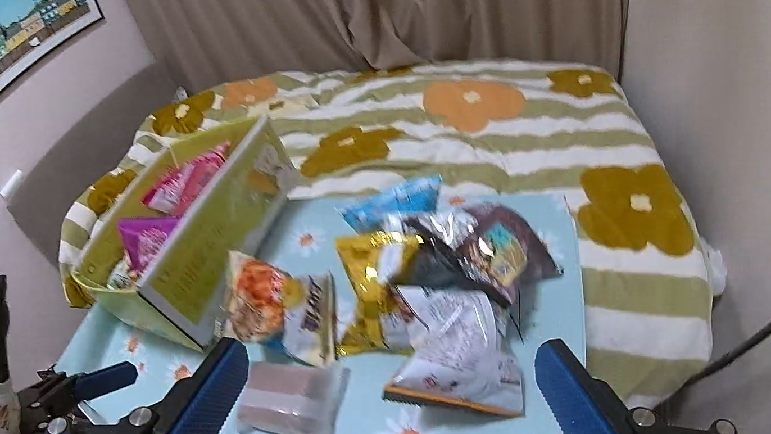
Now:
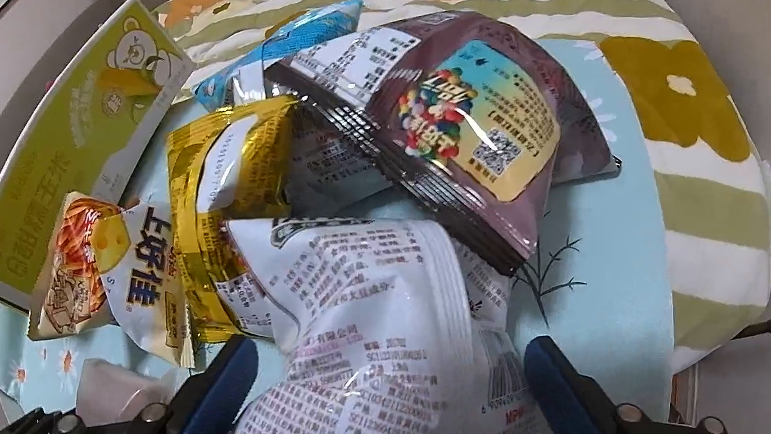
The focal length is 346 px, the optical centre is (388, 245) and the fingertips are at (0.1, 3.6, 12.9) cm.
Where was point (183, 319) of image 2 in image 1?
[328, 342]
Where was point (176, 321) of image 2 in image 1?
[325, 343]
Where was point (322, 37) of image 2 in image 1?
[427, 205]
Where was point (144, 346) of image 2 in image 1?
[301, 356]
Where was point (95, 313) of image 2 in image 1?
[271, 332]
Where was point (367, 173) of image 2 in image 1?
[442, 272]
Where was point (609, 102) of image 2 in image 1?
[563, 237]
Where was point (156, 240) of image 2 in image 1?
[316, 297]
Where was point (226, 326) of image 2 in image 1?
[361, 343]
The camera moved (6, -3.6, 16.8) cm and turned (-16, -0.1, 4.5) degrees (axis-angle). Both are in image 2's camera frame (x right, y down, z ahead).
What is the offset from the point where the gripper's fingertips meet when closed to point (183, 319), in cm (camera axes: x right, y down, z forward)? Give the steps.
Match in image 1: (328, 342)
Lens distortion: too large to triangulate
Depth by eye ≈ 16.1 cm
Right of the camera ≈ -11.1 cm
Down from the camera ≈ 4.0 cm
From the fingertips = (right, down, depth) - fingertips = (-11.1, 4.0, 16.1) - (0.1, 3.6, 12.9) = (-11.2, 0.4, 3.2) cm
Between the fingers? no
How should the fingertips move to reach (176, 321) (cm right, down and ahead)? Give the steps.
Match in image 1: (325, 343)
Lens distortion: too large to triangulate
Depth by eye ≈ 15.7 cm
Right of the camera ≈ -11.4 cm
Down from the camera ≈ 4.1 cm
From the fingertips = (right, down, depth) - fingertips = (-11.4, 4.1, 15.7) - (0.1, 3.6, 12.9) = (-11.5, 0.5, 2.8) cm
Between the fingers? no
